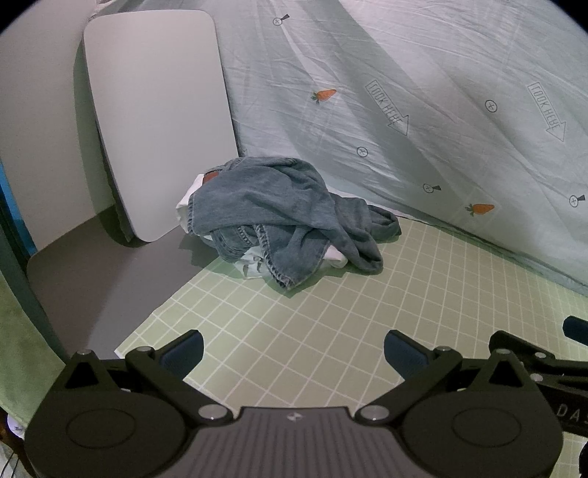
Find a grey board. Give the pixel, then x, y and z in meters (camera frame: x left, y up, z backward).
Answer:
(154,121), at (0.318, 0.327, -0.493)

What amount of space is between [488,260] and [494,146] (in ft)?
0.888

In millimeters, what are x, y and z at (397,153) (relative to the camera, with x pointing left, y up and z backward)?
(-246, 269, -579)

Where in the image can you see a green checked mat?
(330,324)

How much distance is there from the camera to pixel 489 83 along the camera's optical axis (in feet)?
1.207

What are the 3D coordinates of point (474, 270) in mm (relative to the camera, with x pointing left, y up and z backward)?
(-402, -9, -510)

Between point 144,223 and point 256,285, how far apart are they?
1.038 ft

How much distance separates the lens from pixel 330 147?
674 mm

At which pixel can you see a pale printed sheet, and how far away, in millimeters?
[422, 110], 476 millimeters

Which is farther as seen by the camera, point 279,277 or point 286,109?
point 286,109

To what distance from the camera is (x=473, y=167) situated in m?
0.481

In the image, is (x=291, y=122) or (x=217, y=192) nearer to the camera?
(x=217, y=192)

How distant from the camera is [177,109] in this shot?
53.3 cm

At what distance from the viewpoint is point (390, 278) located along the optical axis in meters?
0.496

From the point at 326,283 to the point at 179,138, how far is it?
48.7 centimetres

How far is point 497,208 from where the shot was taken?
1.624 ft

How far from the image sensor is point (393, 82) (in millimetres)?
473

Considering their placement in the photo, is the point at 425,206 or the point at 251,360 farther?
the point at 425,206

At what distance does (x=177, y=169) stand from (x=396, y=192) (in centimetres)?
55.3

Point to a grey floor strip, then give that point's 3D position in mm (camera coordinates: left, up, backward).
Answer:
[96,279], at (425, -28, -468)

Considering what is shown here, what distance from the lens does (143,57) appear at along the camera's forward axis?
403mm
